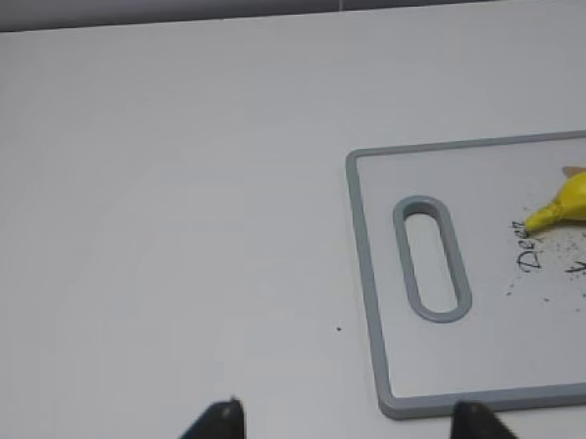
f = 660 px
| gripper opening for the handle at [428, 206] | 0.04 m |
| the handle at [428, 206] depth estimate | 0.47 m |
